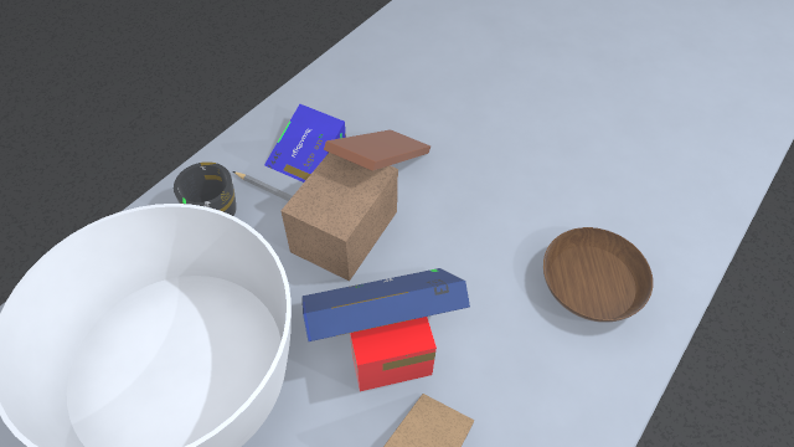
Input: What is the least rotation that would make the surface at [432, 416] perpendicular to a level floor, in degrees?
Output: 51 deg.
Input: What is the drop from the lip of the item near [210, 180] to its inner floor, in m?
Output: 0.042m.
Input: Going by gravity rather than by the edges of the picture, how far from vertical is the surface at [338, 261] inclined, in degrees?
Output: 0 deg.
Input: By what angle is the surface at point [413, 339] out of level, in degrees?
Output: 0 deg.
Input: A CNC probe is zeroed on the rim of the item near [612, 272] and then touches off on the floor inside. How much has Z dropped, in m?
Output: 0.020m.
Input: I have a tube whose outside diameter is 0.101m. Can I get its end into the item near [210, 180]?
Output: No.
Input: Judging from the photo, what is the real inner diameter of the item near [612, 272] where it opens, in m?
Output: 0.106m.
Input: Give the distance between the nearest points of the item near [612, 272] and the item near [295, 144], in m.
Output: 0.273m.
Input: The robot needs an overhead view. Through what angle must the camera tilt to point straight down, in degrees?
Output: 36 deg.
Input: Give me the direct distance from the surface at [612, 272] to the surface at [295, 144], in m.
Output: 0.382m.
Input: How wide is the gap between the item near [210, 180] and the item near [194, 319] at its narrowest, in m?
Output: 0.044m.
